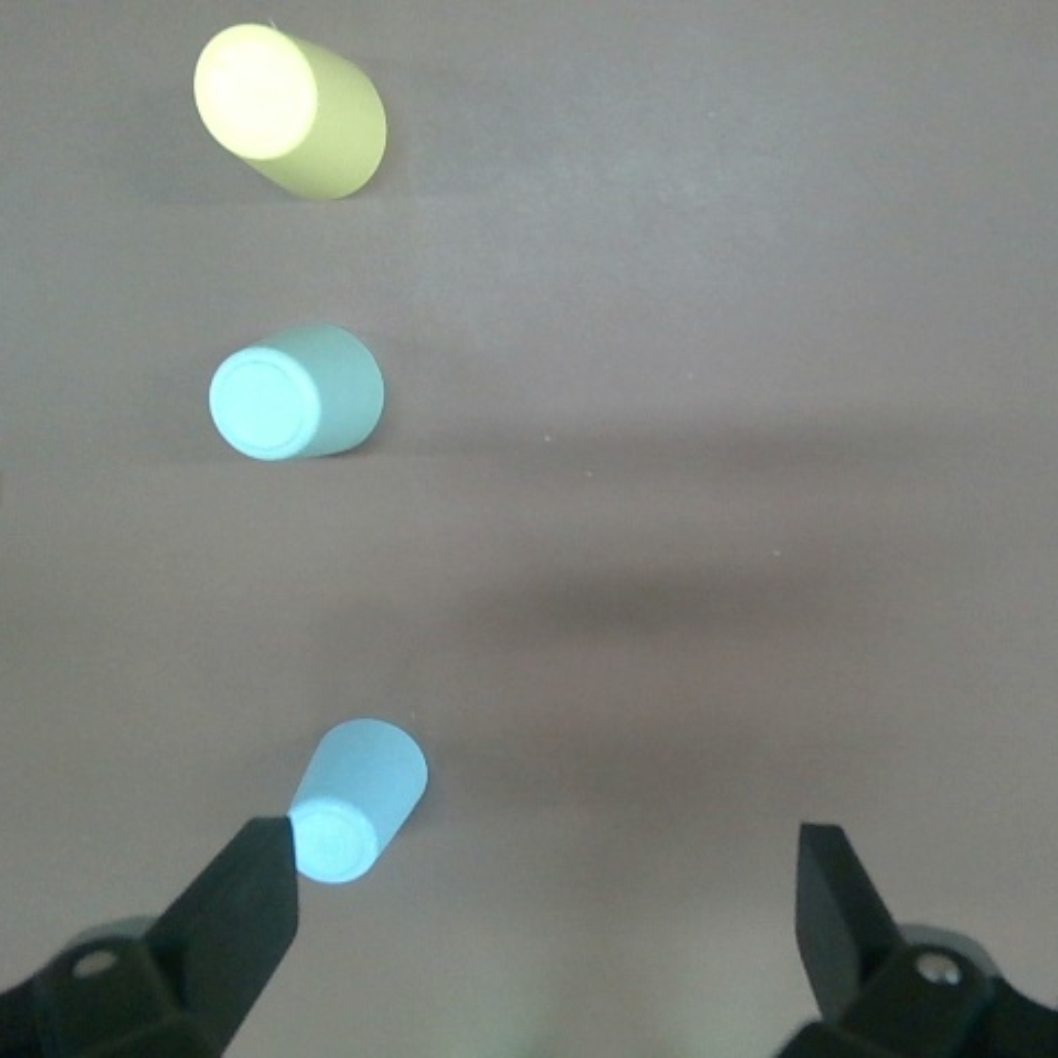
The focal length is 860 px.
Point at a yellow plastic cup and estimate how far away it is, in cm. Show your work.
Location: (285, 104)
Edges: (202, 56), (380, 162)
Size in pixels = sqrt((380 - 202)^2 + (162 - 56)^2) = 207 px
True size ≈ 10.0 cm
Depth = focal length * true size / size in pixels = 860 * 10.0 / 207 = 41.5 cm
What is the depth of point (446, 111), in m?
0.462
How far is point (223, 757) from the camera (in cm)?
57.0
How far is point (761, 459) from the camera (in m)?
0.508
